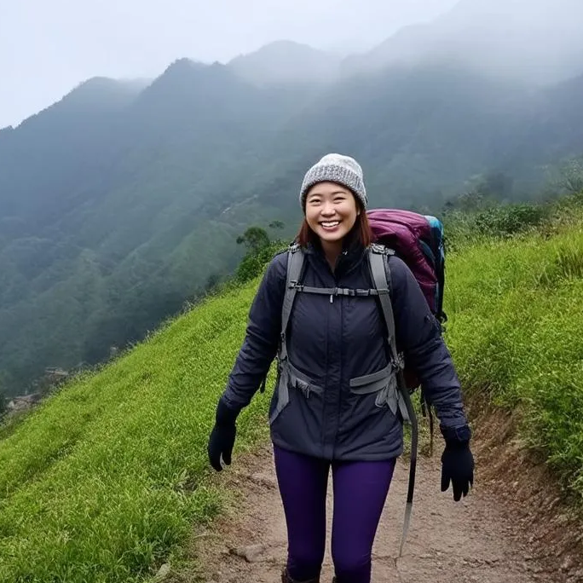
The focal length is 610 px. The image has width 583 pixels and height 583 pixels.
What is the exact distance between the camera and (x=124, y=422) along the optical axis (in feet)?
25.2

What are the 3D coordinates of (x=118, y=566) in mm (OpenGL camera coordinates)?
(-1001, -1589, -3431)

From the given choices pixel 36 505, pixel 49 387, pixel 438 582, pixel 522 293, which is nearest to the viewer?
pixel 438 582

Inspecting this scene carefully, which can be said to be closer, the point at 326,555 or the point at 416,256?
the point at 416,256

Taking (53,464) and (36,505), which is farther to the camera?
(53,464)

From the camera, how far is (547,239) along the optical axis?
10.6 metres

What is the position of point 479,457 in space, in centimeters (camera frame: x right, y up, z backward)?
(154, -136, -490)

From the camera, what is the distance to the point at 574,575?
10.6ft

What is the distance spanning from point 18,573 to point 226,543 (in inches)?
51.1

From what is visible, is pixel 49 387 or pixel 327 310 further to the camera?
pixel 49 387

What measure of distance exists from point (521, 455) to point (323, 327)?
2.80m

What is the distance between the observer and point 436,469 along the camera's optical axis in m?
5.16

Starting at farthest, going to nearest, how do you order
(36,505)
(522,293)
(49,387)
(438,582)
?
(49,387) > (522,293) > (36,505) > (438,582)

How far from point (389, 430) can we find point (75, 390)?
15.3 metres

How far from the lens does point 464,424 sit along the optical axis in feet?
8.08

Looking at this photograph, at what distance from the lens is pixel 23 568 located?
3705 millimetres

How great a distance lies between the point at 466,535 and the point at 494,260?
6.70 meters

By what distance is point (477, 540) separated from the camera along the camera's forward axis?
3.91 metres

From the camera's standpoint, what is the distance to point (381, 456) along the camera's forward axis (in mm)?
2400

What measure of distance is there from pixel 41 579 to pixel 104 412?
7.11 metres

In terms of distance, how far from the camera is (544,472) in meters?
4.12

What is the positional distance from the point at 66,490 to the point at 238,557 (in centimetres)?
248

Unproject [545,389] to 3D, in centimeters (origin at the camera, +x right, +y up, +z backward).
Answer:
(193, -75, -458)
